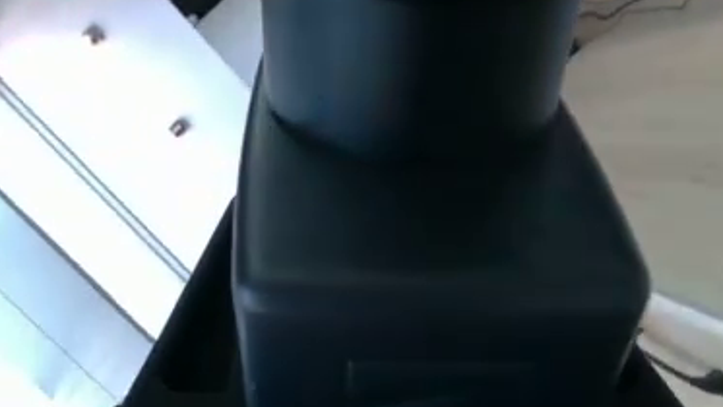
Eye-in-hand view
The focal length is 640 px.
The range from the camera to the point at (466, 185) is 2.5 inches.
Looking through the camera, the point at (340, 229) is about 2.3 inches away.
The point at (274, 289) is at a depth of 2.2 inches.
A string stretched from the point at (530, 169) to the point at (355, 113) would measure 0.7 inches.
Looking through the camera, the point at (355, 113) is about 2.5 inches away.
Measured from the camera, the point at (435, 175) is 2.5 inches away.
